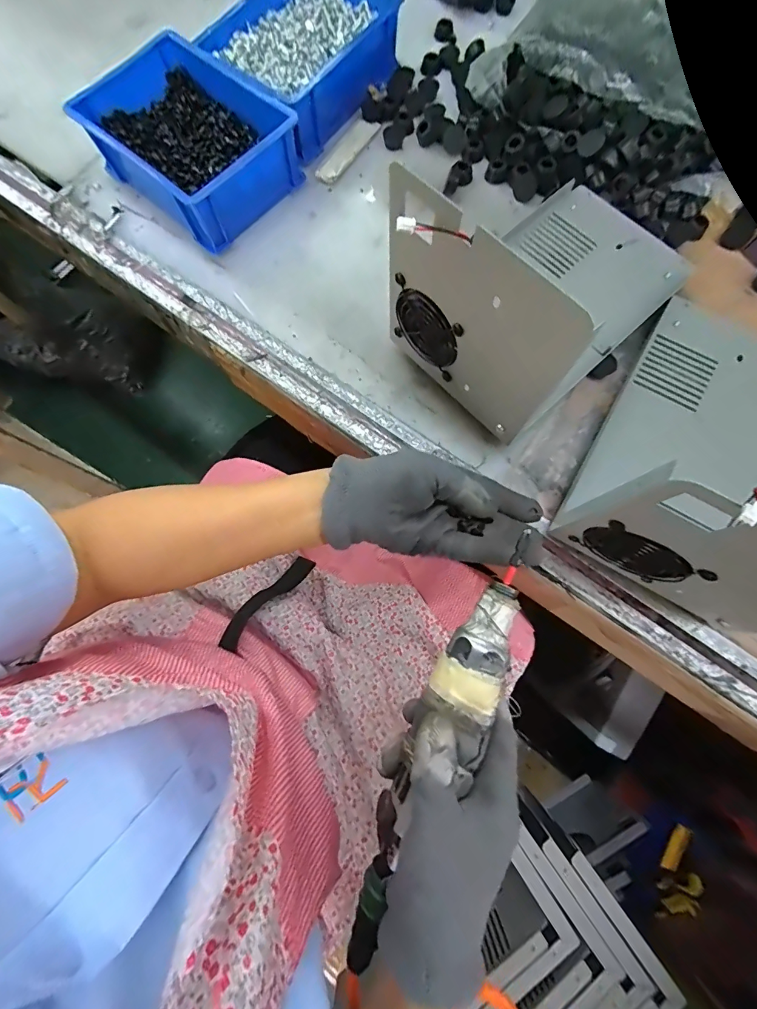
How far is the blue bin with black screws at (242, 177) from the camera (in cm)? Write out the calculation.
Edge pixels: (111, 70), (279, 201)
Real span ≈ 22.6 cm
Span in the image = √((279 − 111)² + (201 − 70)²) = 213 px
Focal length ≈ 410 px
Distance = focal length × real span ÷ span in the image = 410 × 22.6 ÷ 213 = 43.5 cm
